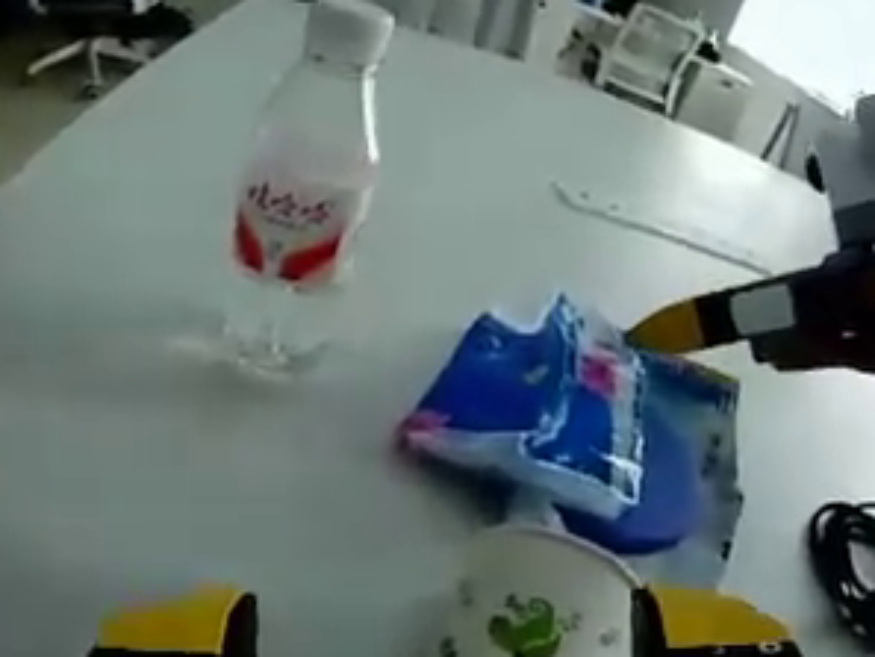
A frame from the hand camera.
> open gripper how much for the bottle?
Options: 0.050 metres | 0.024 metres
0.050 metres
> Okay, the bottle versus the white paper cup: which one's closer to the camera?
Options: the white paper cup | the bottle
the white paper cup
